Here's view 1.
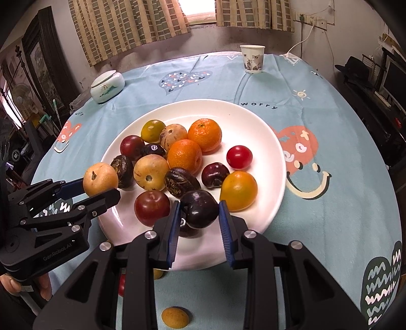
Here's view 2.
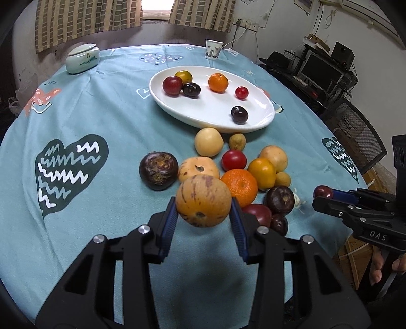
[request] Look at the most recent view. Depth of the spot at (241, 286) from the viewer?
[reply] 11.2 cm
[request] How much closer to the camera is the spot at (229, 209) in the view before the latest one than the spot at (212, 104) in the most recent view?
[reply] 13.9 cm
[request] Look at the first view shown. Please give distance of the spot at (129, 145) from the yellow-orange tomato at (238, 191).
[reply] 16.4 cm
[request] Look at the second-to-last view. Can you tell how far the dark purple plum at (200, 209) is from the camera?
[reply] 11.1 cm
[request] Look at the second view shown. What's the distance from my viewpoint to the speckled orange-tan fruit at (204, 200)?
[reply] 9.8 cm
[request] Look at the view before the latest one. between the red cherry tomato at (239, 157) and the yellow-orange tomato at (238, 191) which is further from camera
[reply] the red cherry tomato
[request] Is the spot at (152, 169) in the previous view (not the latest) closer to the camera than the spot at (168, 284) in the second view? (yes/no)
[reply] no
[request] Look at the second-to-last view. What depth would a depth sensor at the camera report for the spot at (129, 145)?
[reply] 20.9 cm
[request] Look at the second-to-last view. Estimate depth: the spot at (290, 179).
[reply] 17.7 cm
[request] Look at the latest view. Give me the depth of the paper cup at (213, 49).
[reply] 50.0 cm
